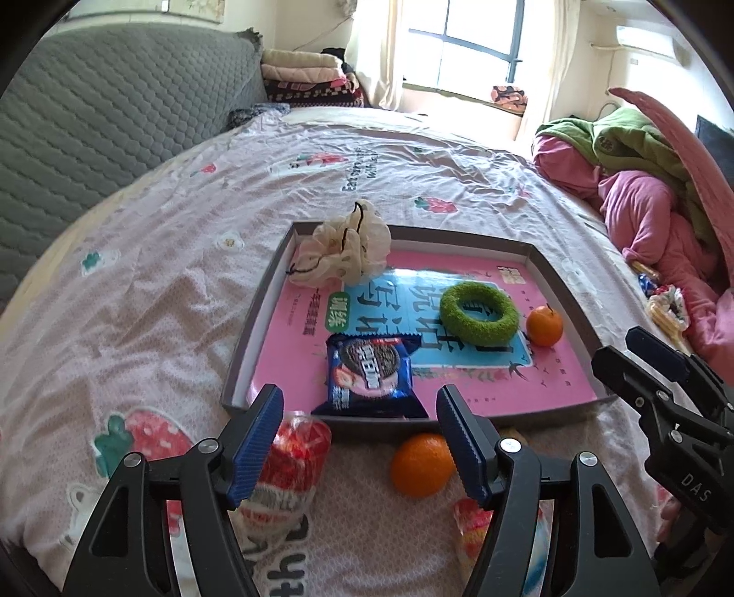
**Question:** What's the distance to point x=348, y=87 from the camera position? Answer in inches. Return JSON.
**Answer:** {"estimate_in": 54.3}

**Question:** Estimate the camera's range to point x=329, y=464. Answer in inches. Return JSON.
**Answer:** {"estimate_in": 6.1}

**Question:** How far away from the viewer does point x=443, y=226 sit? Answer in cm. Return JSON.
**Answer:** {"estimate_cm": 38.4}

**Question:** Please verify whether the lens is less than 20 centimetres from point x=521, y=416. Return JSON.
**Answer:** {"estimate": true}

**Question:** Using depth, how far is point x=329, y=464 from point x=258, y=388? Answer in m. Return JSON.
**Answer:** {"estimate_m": 0.070}

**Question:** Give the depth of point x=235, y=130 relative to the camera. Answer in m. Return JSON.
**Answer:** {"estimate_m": 0.829}

